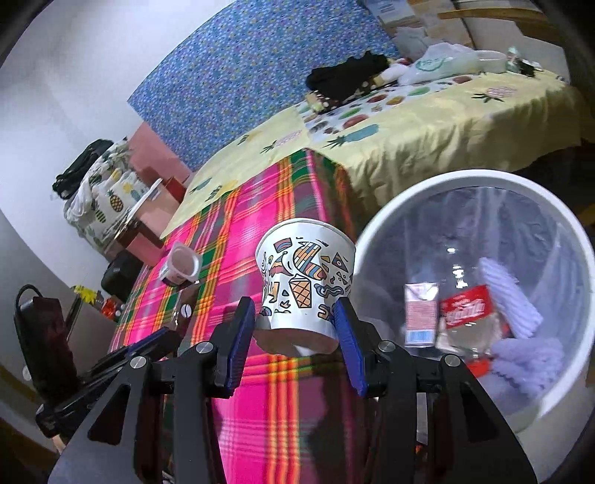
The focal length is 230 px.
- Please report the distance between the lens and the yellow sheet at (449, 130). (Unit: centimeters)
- 37.7 centimeters
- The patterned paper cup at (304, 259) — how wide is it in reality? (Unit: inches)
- 2.0 inches
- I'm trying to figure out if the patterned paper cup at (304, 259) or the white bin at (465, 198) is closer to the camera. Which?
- The patterned paper cup
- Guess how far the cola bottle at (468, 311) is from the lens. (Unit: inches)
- 6.2 inches
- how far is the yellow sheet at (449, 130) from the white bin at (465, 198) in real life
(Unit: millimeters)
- 332 millimeters
